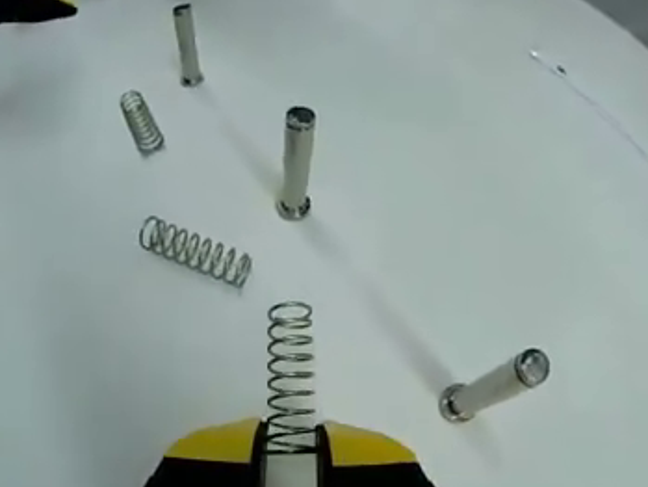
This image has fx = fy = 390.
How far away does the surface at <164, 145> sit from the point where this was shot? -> 0.210 m
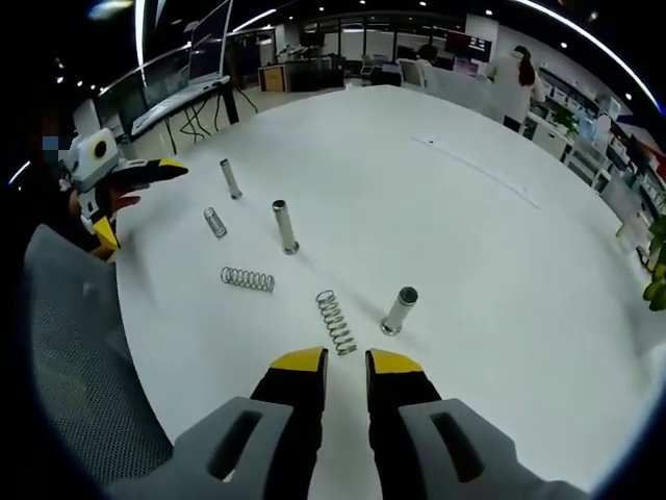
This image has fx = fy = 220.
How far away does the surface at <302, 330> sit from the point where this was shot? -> 0.165 m
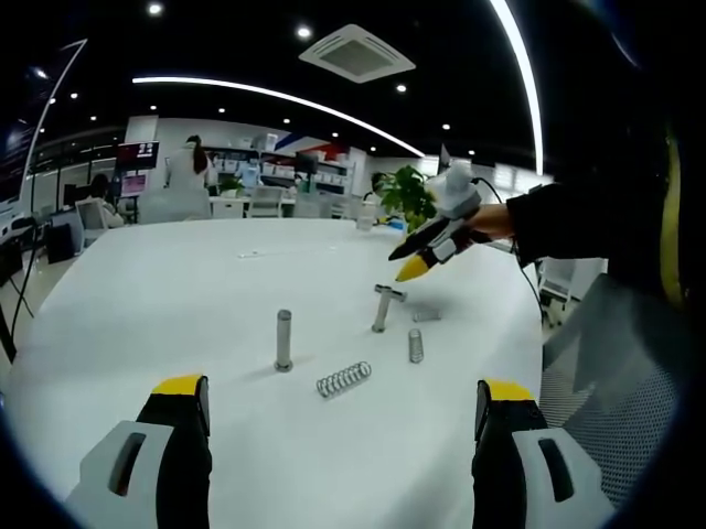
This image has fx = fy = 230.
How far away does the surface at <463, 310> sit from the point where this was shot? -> 0.382 m
